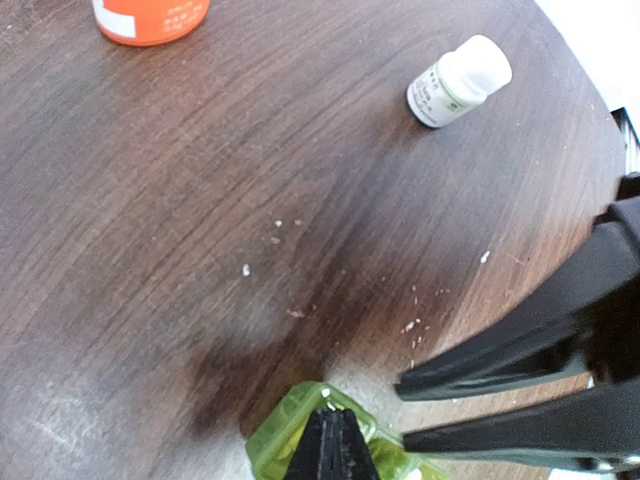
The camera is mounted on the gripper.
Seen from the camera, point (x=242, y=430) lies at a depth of 11.1 cm.
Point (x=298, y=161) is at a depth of 13.3 cm.
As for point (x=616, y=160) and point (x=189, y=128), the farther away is point (x=616, y=160).
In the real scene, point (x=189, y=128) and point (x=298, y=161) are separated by 4.6 cm, point to point.
